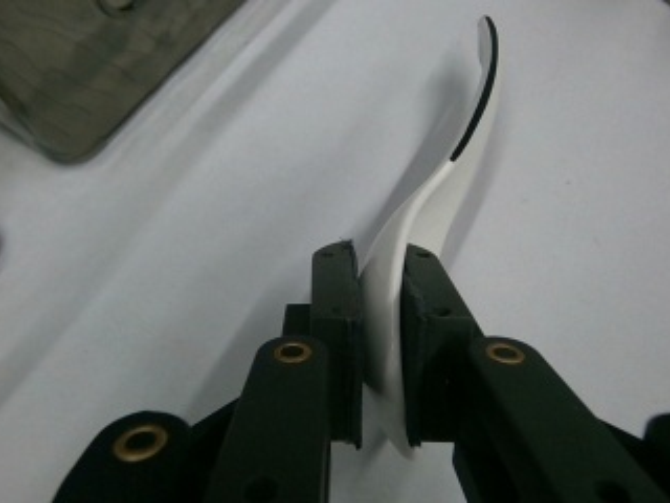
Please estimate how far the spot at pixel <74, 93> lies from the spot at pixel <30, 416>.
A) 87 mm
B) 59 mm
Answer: A
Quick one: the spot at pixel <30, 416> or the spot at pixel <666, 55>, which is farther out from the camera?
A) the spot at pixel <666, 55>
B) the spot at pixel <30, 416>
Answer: A
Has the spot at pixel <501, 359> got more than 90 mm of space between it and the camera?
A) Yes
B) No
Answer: B
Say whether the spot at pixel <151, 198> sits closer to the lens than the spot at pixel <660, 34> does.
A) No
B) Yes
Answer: B
